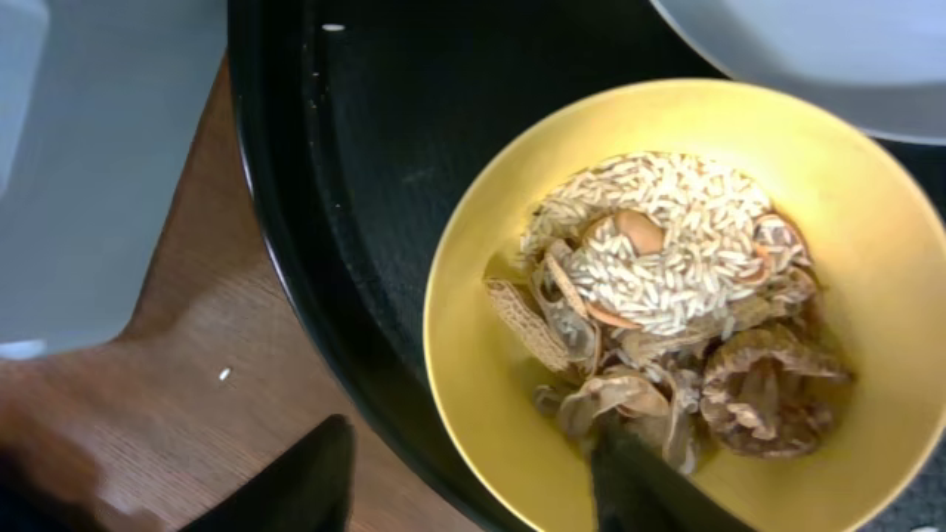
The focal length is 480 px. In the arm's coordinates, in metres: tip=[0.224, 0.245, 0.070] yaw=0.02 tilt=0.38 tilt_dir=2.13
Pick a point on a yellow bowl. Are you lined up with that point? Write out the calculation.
Yellow bowl: at (838, 185)
Going straight down, the gripper lands at: (504, 359)
Error right in the picture ≈ 0.081 m
Error up in the picture ≈ 0.052 m
Picture right, in the arm's axes = (cos(yaw), sin(yaw)) = (cos(0.02), sin(0.02)) = (1.000, 0.020)
Picture up, in the arm's axes = (-sin(yaw), cos(yaw)) = (-0.020, 1.000)
Move = error right · picture right + error up · picture up = 0.081 · (1.000, 0.020) + 0.052 · (-0.020, 1.000) = (0.080, 0.054) m
Goal = tip + move = (0.224, 0.245) + (0.080, 0.054) = (0.304, 0.299) m
Length of the move = √(0.080² + 0.054²) = 0.097 m
Lined up (within 0.02 m)? 0.097 ≥ 0.02, so no
